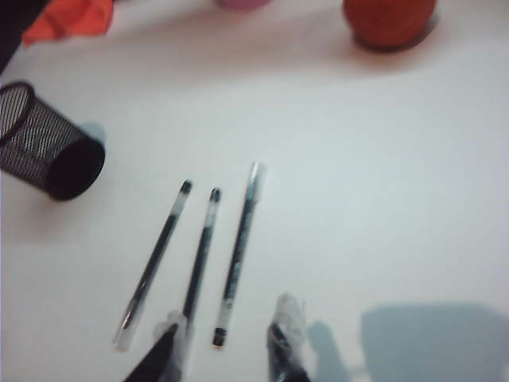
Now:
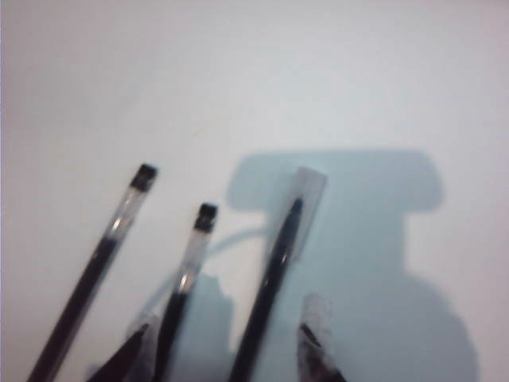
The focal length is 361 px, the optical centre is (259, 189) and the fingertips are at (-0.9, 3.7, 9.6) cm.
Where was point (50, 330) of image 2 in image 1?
[143, 269]
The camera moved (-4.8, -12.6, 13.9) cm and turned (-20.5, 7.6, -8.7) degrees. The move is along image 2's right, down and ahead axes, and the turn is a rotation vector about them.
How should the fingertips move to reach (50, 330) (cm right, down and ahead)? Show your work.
Same point in image 1: (143, 269)
Lens distortion: small
With the camera's turn undone = (143, 269) rotated by (20.5, -7.6, 8.7) degrees = (87, 116)
Disparity in y = 116 - 330 = -214 px
Pixels from centre = 116 - 189 = -73 px
Depth = (focal length · move down - pixels from centre · move ahead) / disparity = (361 · (-12.6) - (-73) · 13.9) / (-214) = (-4548.6 - (-1014.7)) / (-214) = -3533.9 / (-214) = 16.5 cm
Right of the camera = (x - centre x) · depth / focal length = (50 - 259) · 16.5 / 361 = -9.6 cm
Down from the camera = (y - centre y) · depth / focal length = (330 - 189) · 16.5 / 361 = 6.4 cm
From the fingertips = (right, down, depth) - fingertips = (-9.6, 6.4, 16.5) - (-0.9, 3.7, 9.6) = (-8.7, 2.7, 6.9) cm
Between the fingers? no
